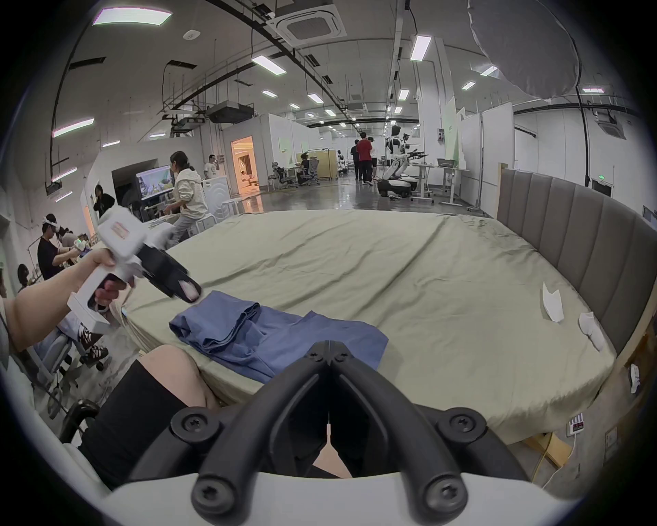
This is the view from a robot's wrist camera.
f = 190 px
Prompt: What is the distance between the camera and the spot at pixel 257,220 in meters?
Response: Around 1.19 metres.

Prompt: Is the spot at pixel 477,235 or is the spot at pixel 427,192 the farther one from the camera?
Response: I'd go with the spot at pixel 427,192.

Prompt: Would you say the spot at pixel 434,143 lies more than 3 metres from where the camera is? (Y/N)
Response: Y.

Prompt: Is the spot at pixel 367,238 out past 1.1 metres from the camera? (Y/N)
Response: N.

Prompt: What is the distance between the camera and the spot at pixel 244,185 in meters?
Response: 7.34 metres, roughly.

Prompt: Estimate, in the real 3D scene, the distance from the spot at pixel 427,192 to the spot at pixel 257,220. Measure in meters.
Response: I get 3.95 metres.

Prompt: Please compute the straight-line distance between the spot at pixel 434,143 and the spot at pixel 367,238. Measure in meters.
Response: They're about 5.93 metres apart.

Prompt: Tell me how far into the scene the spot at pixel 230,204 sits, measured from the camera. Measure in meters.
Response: Around 2.66 metres.

